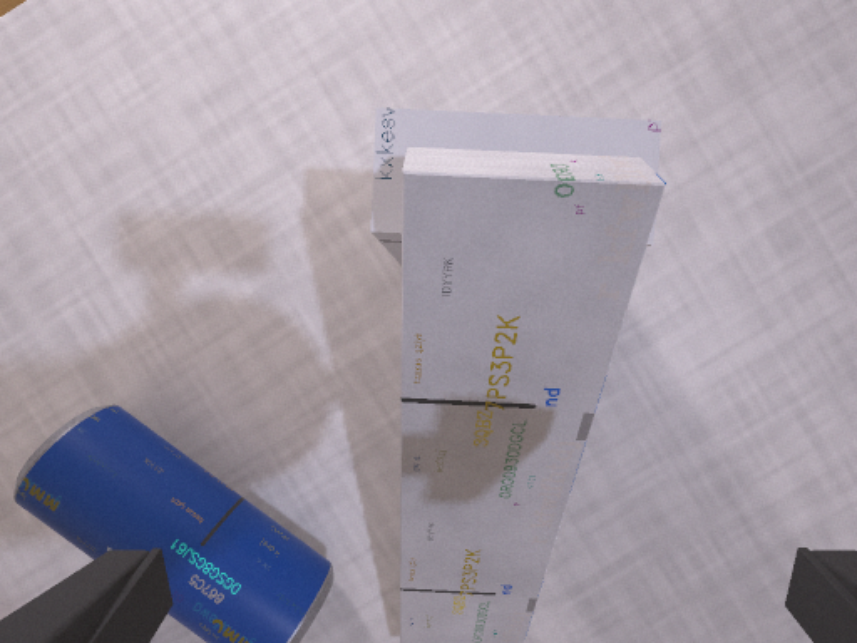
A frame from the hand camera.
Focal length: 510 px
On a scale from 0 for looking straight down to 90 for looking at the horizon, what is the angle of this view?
2°
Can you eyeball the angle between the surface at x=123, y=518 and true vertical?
73°
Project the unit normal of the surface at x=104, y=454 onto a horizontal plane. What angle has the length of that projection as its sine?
48°
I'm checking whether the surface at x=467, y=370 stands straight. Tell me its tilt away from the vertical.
57°
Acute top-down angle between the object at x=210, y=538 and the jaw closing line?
38°
